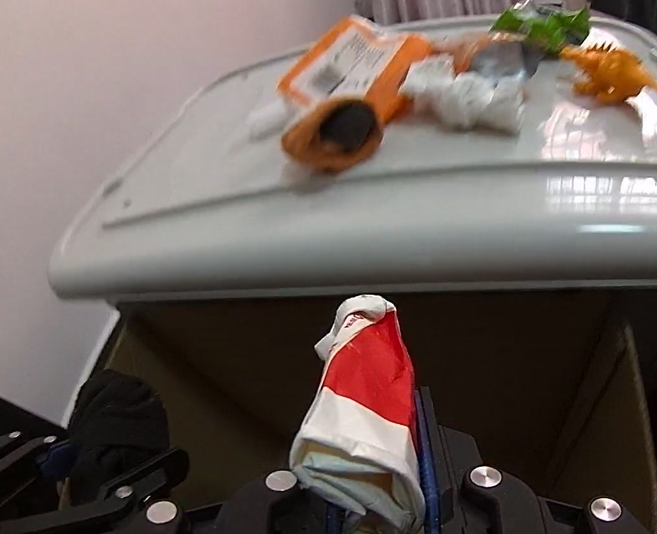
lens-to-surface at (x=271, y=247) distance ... 20 cm
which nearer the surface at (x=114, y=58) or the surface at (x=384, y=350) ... The surface at (x=384, y=350)
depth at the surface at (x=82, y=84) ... 59 cm
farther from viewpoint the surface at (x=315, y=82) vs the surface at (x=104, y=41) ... The surface at (x=104, y=41)
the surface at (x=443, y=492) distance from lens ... 7 cm
